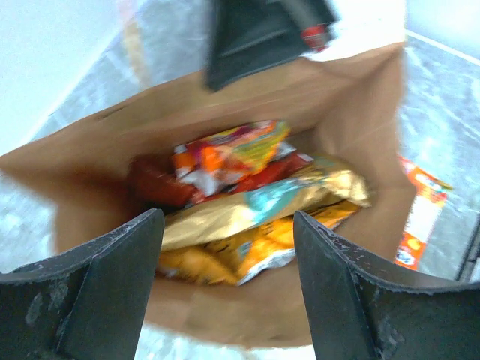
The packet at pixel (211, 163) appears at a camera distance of 29.7 centimetres.
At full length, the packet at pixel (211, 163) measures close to 12.0 centimetres.
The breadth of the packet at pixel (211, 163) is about 5.4 centimetres.
